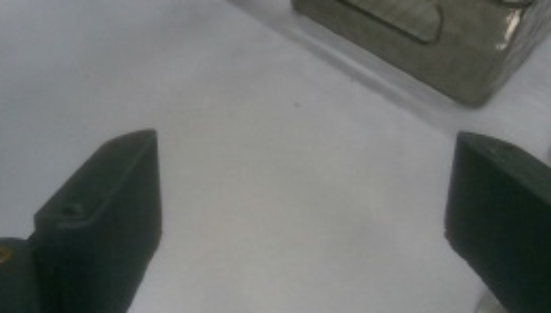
Prompt: is pixel (358, 276) more distant from the lens than pixel (148, 1)
Write 1 for yes and 0 for no.
Response: 0

Prompt: Please report the distance between the lens and pixel (531, 167). I need it in millimeters.
Response: 84 mm

Prompt: how far away is pixel (213, 290) from the camera in this shot
I need it in millimeters.
Response: 224 mm

Prompt: Which has the larger depth value, pixel (141, 93) or pixel (539, 227)?
Response: pixel (141, 93)

Prompt: From the camera, how far is pixel (453, 311)? I need it in millimeters.
Response: 210 mm

